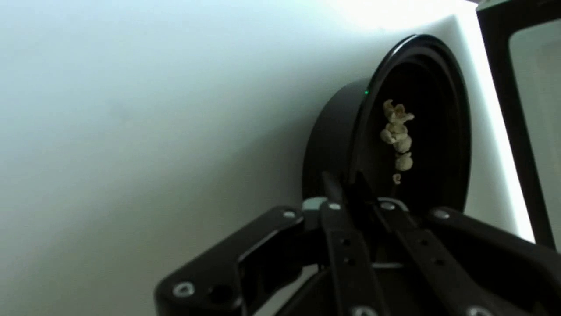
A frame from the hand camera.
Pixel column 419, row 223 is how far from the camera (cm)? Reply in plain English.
Seen from the camera, pixel column 419, row 223 lies at a depth of 11.9 centimetres.
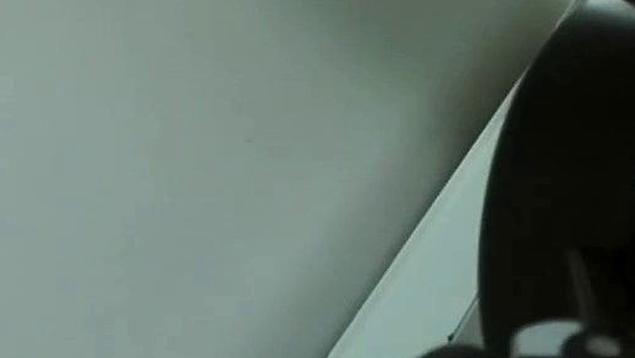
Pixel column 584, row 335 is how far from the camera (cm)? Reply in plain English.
Seen from the camera, pixel column 584, row 335 lies at a depth of 12.7 centimetres.
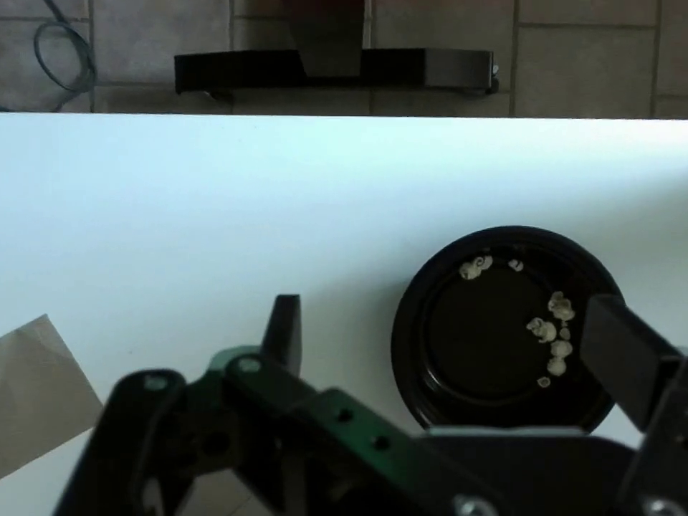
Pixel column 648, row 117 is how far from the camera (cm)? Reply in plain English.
Seen from the camera, pixel column 648, row 117 lies at a depth of 112.5 centimetres.
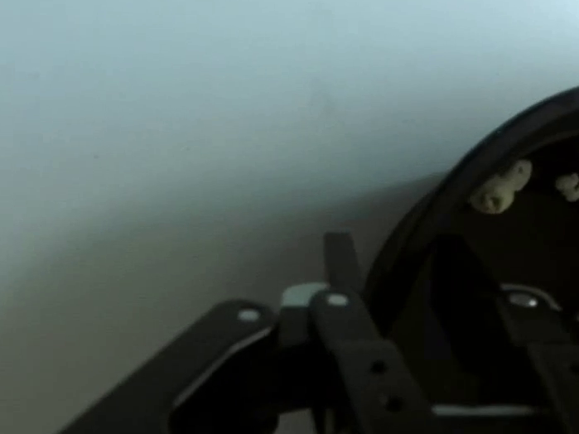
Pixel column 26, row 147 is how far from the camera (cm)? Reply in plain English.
Seen from the camera, pixel column 26, row 147 lies at a depth of 16.4 centimetres.
